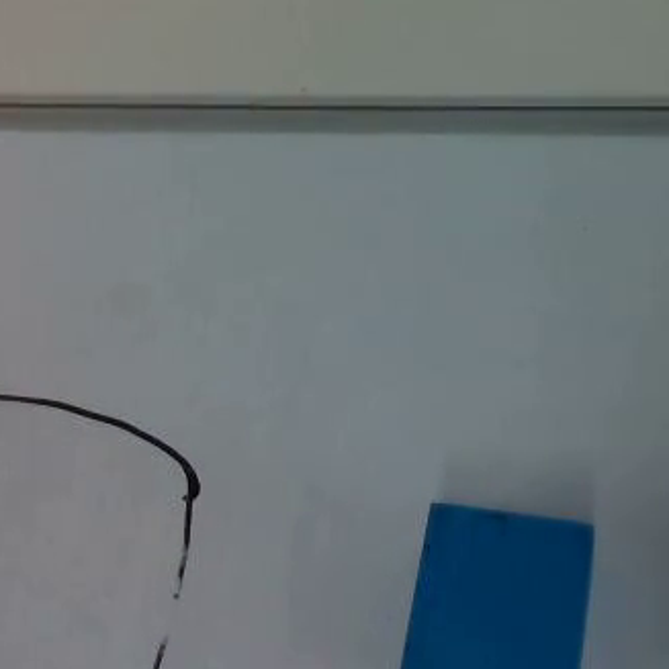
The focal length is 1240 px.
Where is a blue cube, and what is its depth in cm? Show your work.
Pixel: (498, 590)
Edges: (415, 587), (588, 609)
Size in the image = √((588 - 415)² + (609 - 587)²) = 174 px
Actual size ≈ 4.9 cm
Distance from the camera = focal length · actual size / size in the image = 1240 · 4.9 / 174 = 34.9 cm
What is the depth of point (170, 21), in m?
0.54
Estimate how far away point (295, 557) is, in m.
0.42
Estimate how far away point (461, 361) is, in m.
0.45
